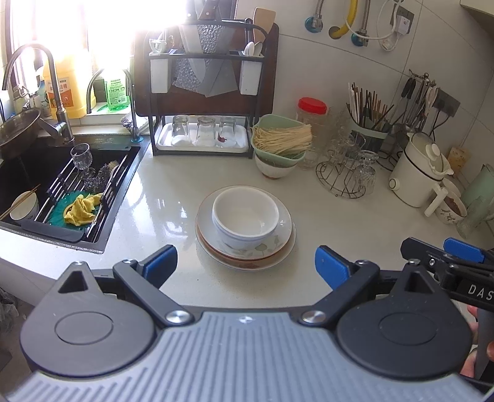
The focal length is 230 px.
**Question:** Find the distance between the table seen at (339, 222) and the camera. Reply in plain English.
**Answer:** 545 millimeters from the camera.

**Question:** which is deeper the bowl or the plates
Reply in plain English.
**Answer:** That would be the bowl.

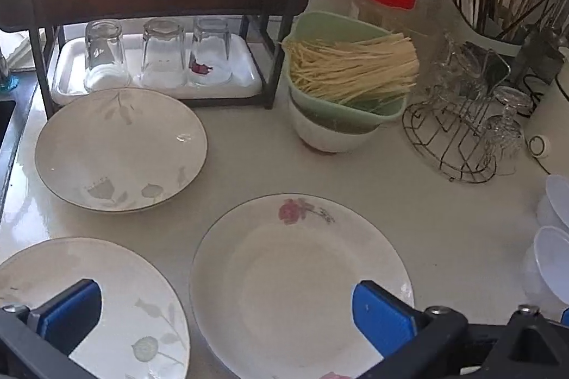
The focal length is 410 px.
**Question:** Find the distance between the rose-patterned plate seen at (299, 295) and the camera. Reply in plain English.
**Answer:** 362 millimeters from the camera.

